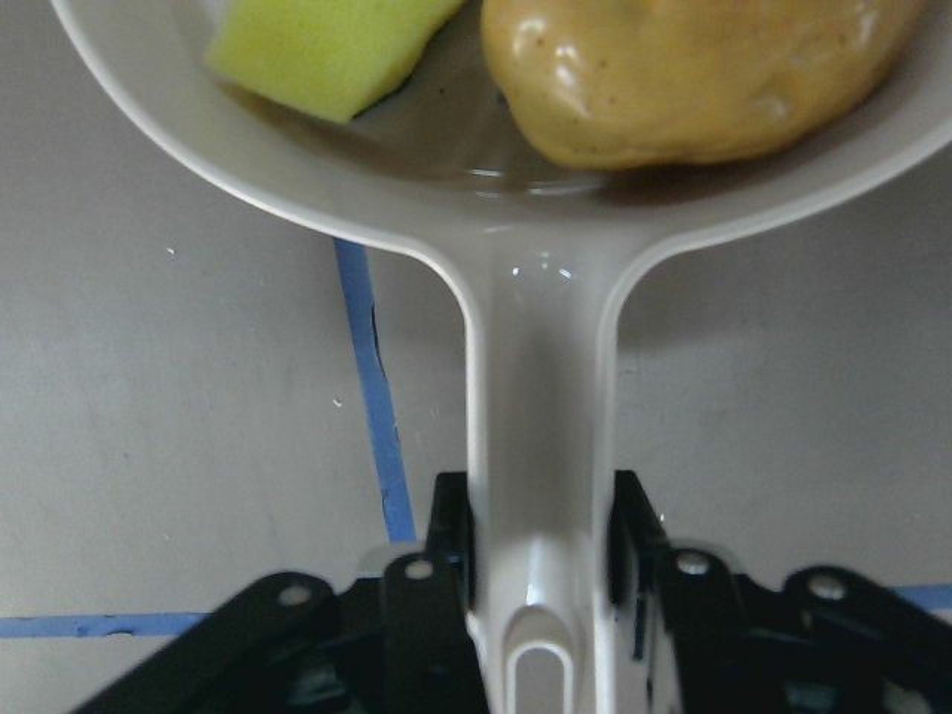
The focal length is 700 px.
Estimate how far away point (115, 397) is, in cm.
25.6
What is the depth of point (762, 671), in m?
0.078
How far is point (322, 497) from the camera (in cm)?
25.8
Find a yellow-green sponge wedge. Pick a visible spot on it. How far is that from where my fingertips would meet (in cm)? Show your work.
Where the fingertips would meet: at (538, 523), depth ≈ 15.9 cm
Yellow-green sponge wedge: at (322, 58), depth ≈ 16.1 cm
Forward = object depth - fingertip depth = 16.1 - 15.9 = 0.2 cm
Right of the fingertips ≈ -5.0 cm
Down from the fingertips ≈ -10.7 cm
Total distance = √(forward² + right² + down²) = √(0.2² + (-5.0)² + (-10.7)²) = 11.8 cm
